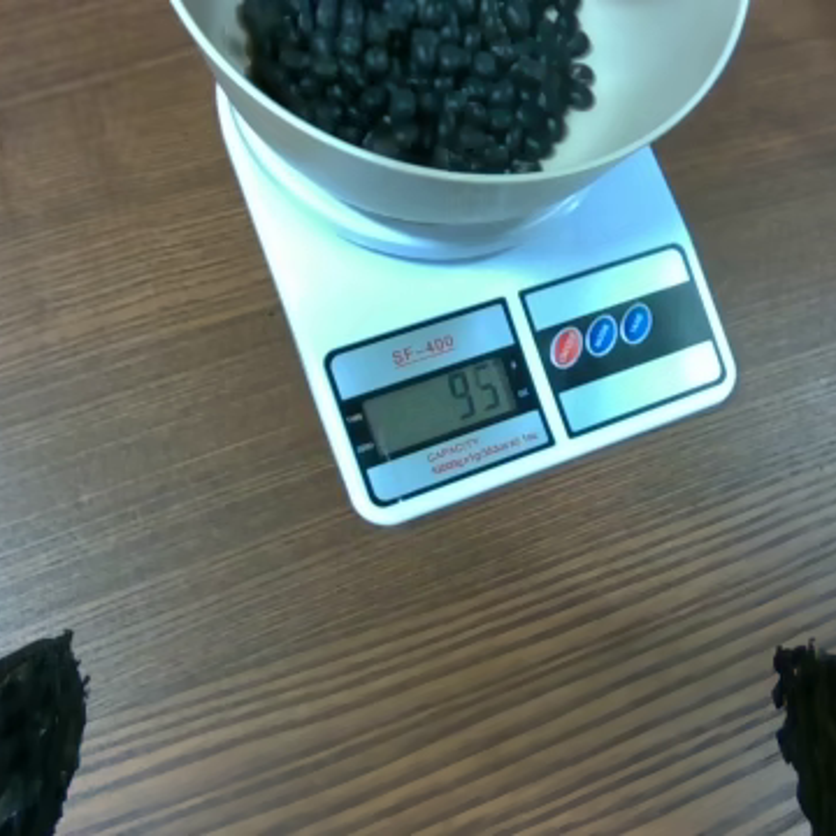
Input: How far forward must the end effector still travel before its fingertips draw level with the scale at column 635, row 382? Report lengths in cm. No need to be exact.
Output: 18 cm.
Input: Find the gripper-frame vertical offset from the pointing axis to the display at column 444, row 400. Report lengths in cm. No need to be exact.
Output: It's 4 cm down in the gripper's frame.
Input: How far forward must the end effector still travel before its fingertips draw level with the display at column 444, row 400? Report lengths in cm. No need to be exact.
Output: 17 cm.
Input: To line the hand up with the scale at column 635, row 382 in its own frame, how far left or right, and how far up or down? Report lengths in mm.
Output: Move 67 mm right and 37 mm down.
